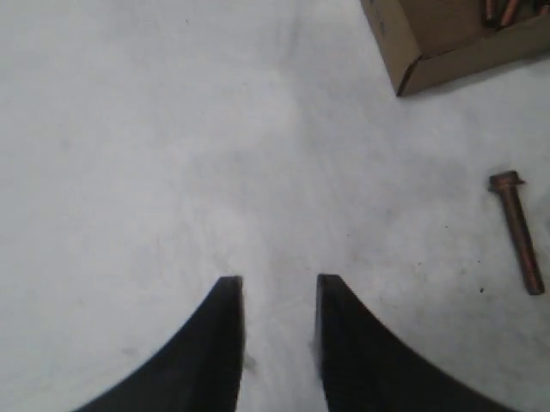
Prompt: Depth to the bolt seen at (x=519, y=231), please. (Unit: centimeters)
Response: In this image, the depth of the bolt seen at (x=519, y=231) is roughly 26 cm.

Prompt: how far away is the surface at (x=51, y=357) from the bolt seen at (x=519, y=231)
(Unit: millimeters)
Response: Taking depth into account, the bolt seen at (x=519, y=231) and the surface at (x=51, y=357) are 304 mm apart.

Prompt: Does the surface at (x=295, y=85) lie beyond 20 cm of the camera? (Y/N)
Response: Y

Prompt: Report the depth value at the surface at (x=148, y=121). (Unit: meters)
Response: The camera sees the surface at (x=148, y=121) at a depth of 0.31 m.

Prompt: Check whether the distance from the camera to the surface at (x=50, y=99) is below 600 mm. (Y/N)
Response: Y

